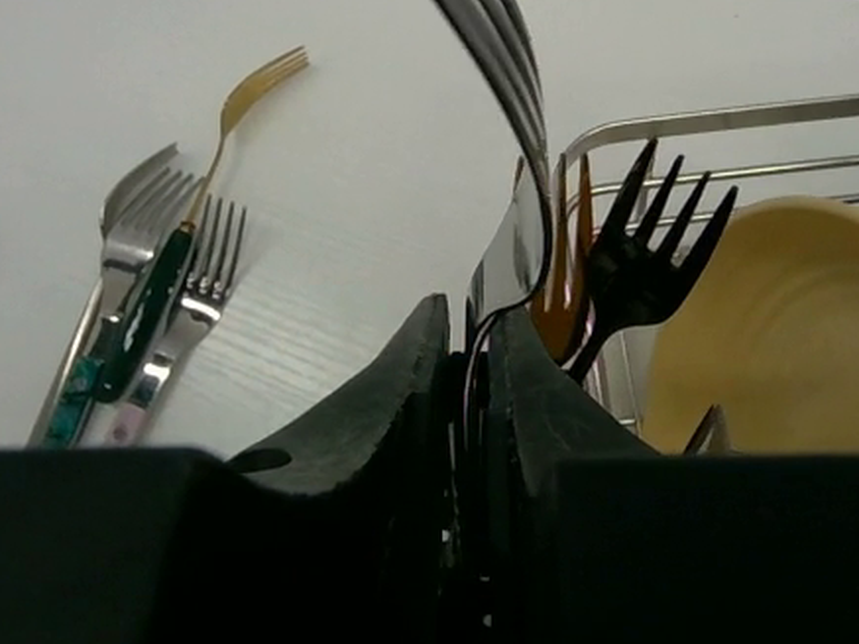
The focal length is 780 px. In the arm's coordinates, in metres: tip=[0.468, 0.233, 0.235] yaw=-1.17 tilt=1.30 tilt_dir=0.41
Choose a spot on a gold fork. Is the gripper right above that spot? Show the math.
Gold fork: at (146, 315)
Going straight down, the gripper lands at: (504, 453)
Offset right in the image ≈ -0.163 m
Offset up in the image ≈ 0.061 m
Image right, in the arm's axes = (cos(yaw), sin(yaw)) = (cos(-1.17), sin(-1.17)) = (0.390, -0.921)
Image up, in the arm's axes = (-sin(yaw), cos(yaw)) = (0.921, 0.390)
Move = offset right * image right + offset up * image up = -0.163 * (0.390, -0.921) + 0.061 * (0.921, 0.390) = (-0.007, 0.174) m
New position = tip + move = (0.468, 0.233) + (-0.007, 0.174) = (0.461, 0.407) m
Length of the move = sqrt((-0.007)^2 + 0.174^2) = 0.174 m
Lined up (within 0.02 m)? 0.174 >= 0.02, so no
